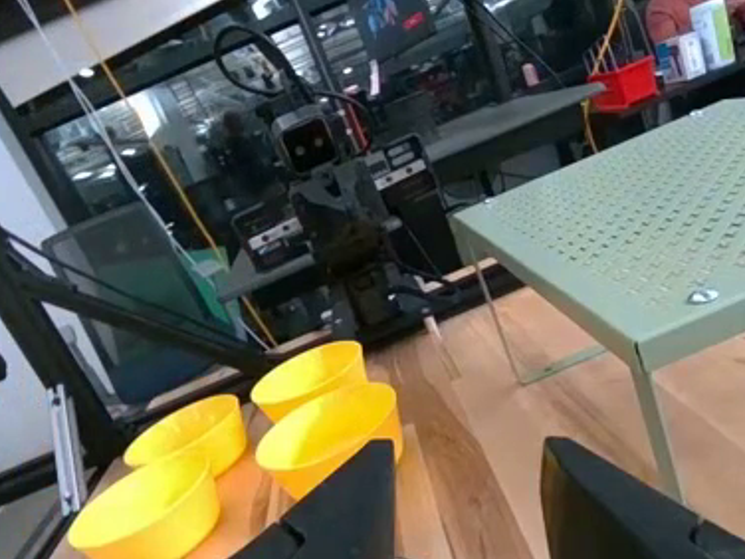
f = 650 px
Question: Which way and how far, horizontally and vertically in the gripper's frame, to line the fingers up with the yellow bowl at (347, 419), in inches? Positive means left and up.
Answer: 2.6, -7.4

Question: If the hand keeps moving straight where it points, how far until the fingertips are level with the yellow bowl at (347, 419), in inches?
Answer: 15.6

